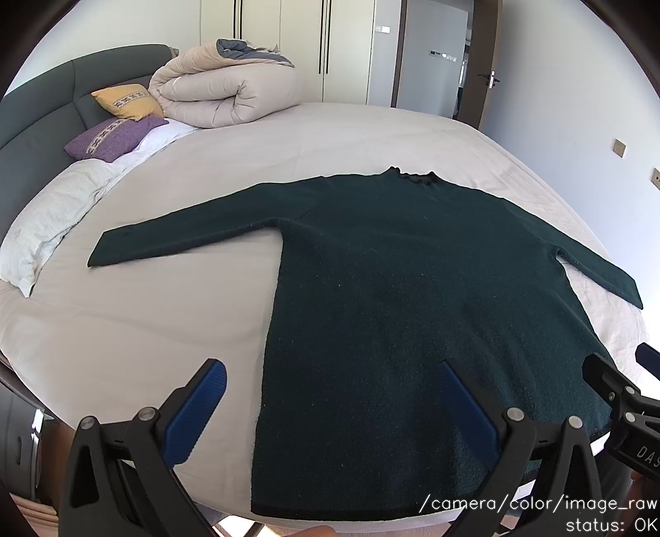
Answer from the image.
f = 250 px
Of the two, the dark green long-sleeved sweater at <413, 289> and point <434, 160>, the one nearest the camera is the dark green long-sleeved sweater at <413, 289>.
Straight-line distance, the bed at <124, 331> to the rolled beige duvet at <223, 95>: 104 cm.
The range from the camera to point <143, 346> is 22 cm.
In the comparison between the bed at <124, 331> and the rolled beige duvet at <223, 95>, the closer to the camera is the bed.
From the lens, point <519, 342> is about 22 cm away.
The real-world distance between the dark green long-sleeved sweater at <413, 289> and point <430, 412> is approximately 13 cm.
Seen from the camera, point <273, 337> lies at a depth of 23 cm.
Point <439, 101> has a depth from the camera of 268 cm.
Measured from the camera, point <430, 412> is 18 cm away.
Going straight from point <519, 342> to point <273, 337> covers 27 cm.
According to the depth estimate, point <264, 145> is 63 cm from the camera.
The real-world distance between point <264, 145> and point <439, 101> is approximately 352 cm.
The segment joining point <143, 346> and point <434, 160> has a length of 74 cm.
